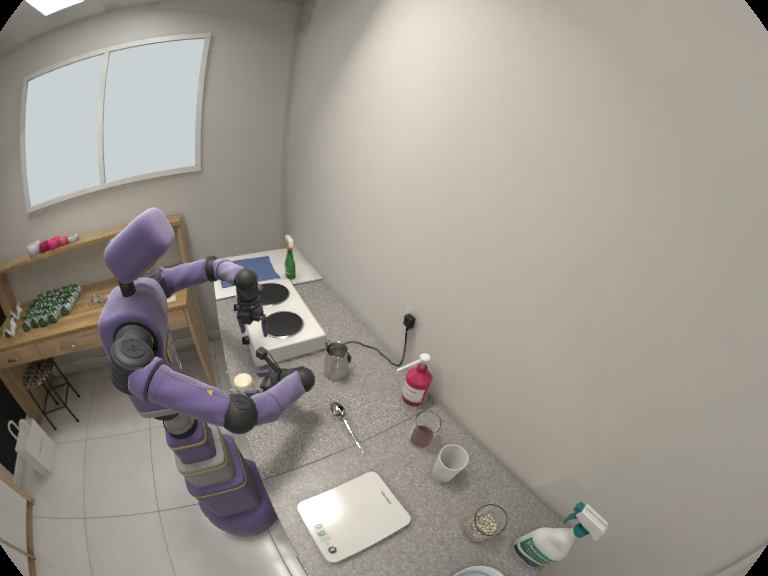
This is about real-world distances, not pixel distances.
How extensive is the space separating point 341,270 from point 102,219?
1760mm

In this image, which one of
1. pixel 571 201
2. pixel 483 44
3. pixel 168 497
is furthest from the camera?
pixel 168 497

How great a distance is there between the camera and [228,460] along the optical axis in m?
0.755

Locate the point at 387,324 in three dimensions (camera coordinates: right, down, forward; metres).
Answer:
(0.013, 0.133, 1.012)

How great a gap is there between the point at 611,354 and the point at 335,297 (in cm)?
114.8

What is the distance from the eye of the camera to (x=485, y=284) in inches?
24.30

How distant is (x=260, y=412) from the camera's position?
47.1cm

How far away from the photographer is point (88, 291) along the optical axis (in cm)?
115.2

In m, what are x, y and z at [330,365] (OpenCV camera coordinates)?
(-0.168, 0.243, 0.840)

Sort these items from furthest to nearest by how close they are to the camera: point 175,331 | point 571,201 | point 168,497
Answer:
point 175,331 > point 168,497 > point 571,201

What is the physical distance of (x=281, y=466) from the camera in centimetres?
57.6

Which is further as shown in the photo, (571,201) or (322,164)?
(322,164)

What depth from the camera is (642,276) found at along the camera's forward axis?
12.52 inches

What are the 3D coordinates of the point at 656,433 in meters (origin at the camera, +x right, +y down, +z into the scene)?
(0.510, 0.272, 0.287)

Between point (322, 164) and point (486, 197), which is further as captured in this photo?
point (322, 164)

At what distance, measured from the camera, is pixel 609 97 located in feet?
0.919

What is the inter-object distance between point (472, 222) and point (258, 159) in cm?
169.4

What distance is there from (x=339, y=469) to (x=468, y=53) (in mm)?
1077

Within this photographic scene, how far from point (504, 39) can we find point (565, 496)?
1.087 m

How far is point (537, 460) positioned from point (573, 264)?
0.492 m

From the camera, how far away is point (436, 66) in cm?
56.6

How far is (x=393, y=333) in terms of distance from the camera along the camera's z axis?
99.0 centimetres

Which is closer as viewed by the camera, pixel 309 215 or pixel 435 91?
pixel 435 91
